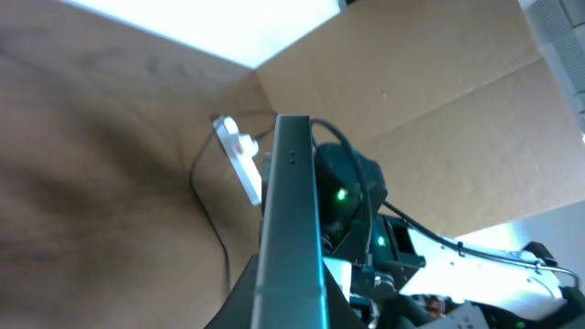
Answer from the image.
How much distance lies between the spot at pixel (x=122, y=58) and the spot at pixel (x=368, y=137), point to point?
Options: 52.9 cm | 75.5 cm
75.5 cm
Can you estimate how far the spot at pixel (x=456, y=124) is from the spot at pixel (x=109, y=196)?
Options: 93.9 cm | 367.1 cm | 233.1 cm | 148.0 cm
93.9 cm
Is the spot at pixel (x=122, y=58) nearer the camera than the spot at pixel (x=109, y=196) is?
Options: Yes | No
No
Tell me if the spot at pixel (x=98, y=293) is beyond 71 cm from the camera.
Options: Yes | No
No
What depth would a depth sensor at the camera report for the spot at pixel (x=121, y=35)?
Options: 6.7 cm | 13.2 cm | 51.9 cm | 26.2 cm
51.9 cm
